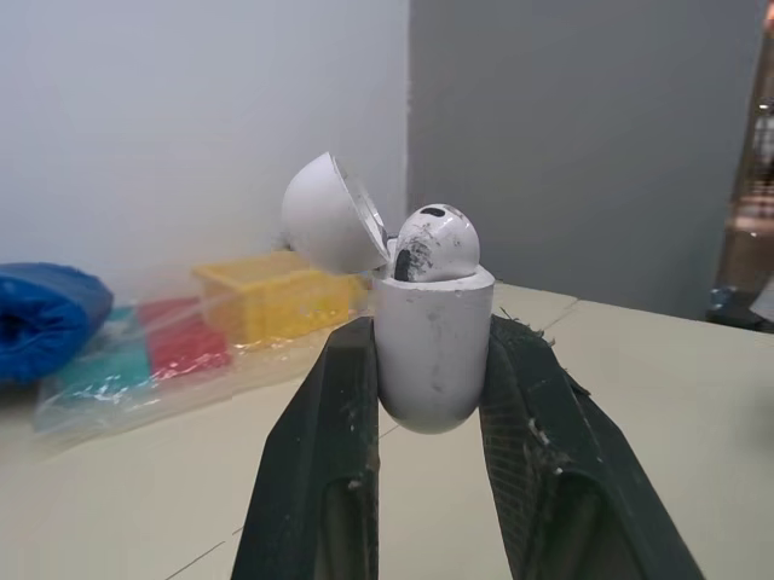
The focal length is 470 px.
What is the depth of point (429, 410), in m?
0.079
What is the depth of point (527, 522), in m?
0.064
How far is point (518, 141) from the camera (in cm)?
80.0
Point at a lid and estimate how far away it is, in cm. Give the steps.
Location: (331, 222)
Endpoints: (303, 168), (355, 272)
Apparent size = √((355 − 303)² + (272 − 168)²) = 116 px
True size ≈ 1.9 cm
Depth = focal length × true size ÷ apparent size = 470 × 1.9 ÷ 116 = 7.7 cm
